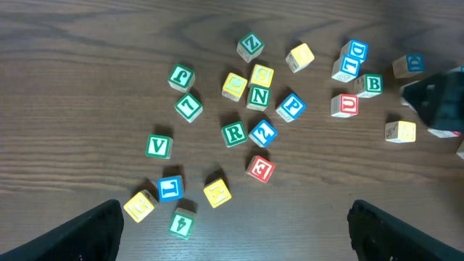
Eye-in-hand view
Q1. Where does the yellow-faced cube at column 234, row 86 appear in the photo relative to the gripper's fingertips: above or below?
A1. Above

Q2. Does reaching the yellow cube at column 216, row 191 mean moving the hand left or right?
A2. Left

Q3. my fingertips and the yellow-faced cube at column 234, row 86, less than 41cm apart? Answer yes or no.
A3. Yes

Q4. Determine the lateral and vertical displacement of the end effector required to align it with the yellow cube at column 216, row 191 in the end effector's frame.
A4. Left: 2.4cm / down: 15.0cm

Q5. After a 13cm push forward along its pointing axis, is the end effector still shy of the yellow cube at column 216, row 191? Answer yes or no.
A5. Yes

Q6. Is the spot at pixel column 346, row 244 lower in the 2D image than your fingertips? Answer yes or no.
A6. Yes

